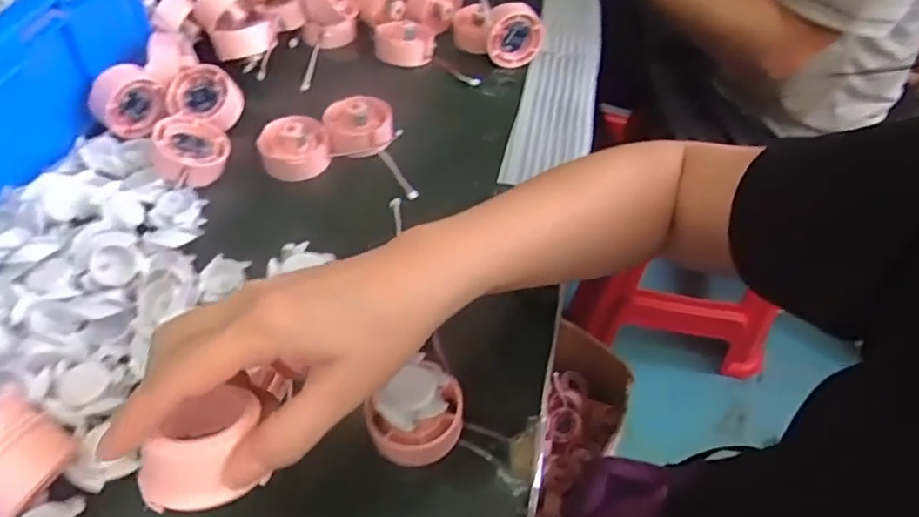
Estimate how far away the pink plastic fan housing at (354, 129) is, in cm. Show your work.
Endpoints: (321, 121), (393, 121)
True size ≈ 6.0 cm
Apparent size = 393 - 321 = 72 px
Focal length ≈ 620 px
Distance from the camera = focal length * true size / apparent size = 620 * 6.0 / 72 = 51.7 cm
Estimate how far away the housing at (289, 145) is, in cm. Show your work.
Endpoints: (256, 148), (330, 148)
True size ≈ 5.9 cm
Apparent size = 330 - 256 = 74 px
Distance from the camera = focal length * true size / apparent size = 620 * 5.9 / 74 = 49.4 cm
